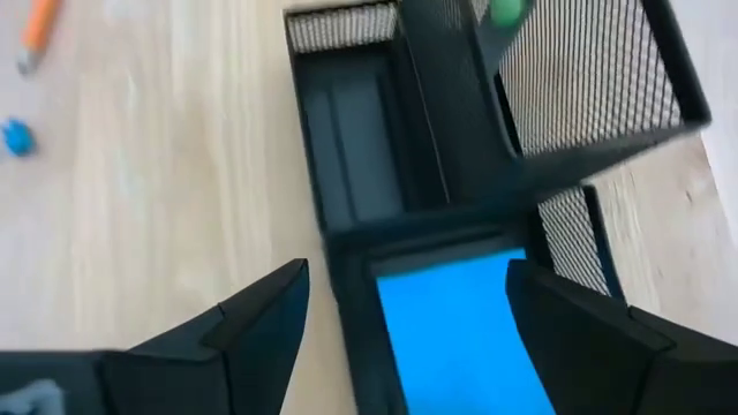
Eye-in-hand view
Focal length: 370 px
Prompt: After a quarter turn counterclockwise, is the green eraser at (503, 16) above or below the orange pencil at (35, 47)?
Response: above

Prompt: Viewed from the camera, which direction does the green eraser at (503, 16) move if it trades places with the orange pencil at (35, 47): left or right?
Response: left

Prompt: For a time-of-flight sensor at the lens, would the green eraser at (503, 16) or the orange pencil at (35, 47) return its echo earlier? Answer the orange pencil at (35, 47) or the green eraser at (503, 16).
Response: the green eraser

